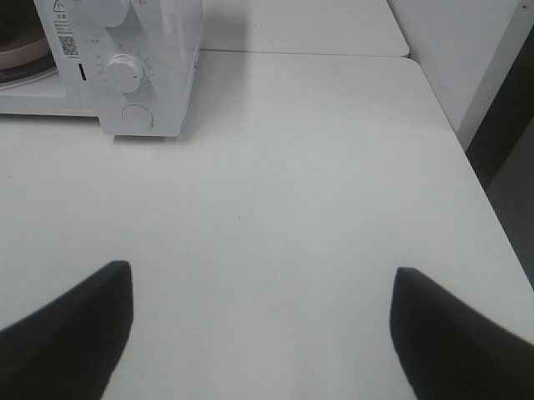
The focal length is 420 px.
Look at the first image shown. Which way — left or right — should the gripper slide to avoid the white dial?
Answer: right
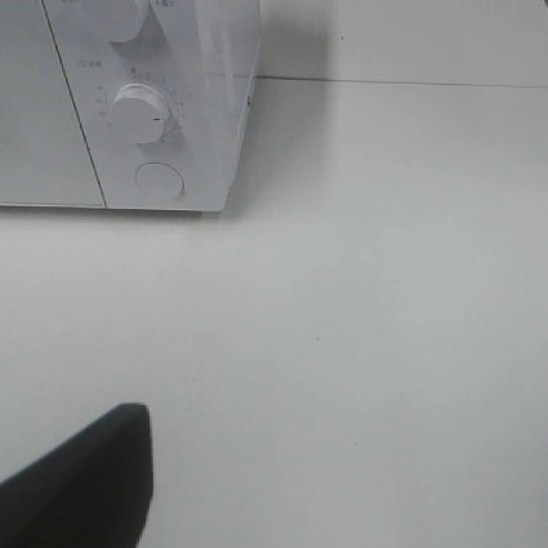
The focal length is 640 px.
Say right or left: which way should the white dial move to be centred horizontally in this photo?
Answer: right
